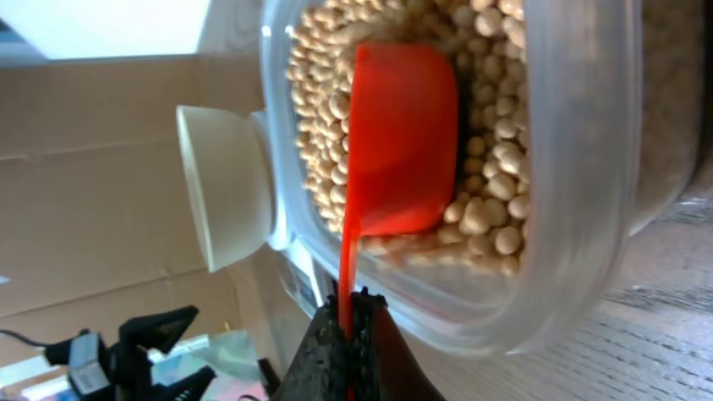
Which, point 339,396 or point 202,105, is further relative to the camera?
point 202,105

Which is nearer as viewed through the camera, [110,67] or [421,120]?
[421,120]

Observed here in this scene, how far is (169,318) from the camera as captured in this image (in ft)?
1.527

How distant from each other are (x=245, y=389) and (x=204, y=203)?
1.113 meters

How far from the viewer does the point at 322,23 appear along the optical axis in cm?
15.7

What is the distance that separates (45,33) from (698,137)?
3.407 feet

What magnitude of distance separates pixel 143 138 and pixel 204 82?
0.242m

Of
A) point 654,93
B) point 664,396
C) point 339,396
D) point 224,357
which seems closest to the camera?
point 339,396

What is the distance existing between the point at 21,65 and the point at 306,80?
1126 millimetres

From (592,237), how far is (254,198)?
311mm

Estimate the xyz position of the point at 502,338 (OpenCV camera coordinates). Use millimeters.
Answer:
(29, 27, 80)

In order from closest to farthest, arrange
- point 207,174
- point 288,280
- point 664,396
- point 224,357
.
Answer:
point 664,396
point 207,174
point 288,280
point 224,357

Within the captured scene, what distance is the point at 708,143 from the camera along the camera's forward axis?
0.101m

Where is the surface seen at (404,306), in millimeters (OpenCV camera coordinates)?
(13, 30, 113)

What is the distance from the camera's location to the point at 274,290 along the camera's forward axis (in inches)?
25.63

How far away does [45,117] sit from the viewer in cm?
94.7

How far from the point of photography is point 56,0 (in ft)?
2.076

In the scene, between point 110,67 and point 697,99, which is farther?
point 110,67

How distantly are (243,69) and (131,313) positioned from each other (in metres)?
0.858

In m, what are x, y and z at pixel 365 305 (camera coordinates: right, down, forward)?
(0.002, 0.022, 0.083)

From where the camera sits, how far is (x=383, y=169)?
101 mm

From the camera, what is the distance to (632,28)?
5.5 cm

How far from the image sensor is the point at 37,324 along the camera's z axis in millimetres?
987
